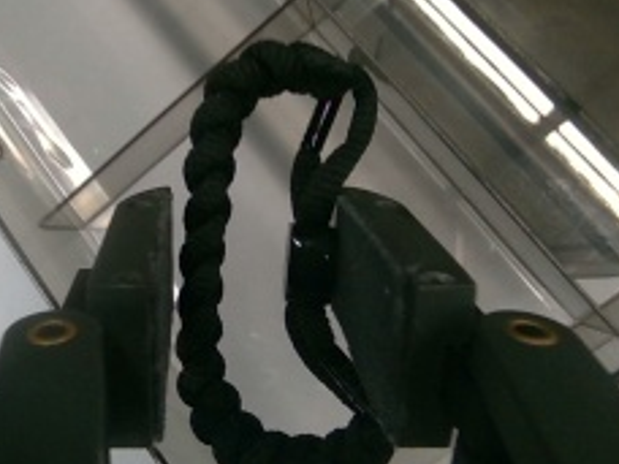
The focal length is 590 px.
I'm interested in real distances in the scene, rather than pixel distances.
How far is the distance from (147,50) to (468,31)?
0.330 feet

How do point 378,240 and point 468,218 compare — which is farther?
point 468,218

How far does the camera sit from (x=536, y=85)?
7.30 inches

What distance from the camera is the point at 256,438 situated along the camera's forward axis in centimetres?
9.2

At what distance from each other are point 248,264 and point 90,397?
0.421ft

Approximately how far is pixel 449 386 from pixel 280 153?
0.393ft

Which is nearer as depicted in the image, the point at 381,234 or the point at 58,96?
the point at 381,234

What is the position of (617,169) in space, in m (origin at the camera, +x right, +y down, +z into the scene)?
(0.086, -0.018, 0.183)

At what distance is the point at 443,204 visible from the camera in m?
0.18

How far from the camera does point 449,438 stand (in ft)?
0.26

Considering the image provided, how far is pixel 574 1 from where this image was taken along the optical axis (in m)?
0.19

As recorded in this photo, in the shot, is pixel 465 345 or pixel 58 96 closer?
pixel 465 345

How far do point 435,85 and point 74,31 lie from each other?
0.393ft

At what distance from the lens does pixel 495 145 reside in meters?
0.18

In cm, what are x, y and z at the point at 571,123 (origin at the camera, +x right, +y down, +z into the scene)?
(7.4, -3.2, 18.4)

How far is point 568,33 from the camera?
0.613 ft

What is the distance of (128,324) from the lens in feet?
0.23
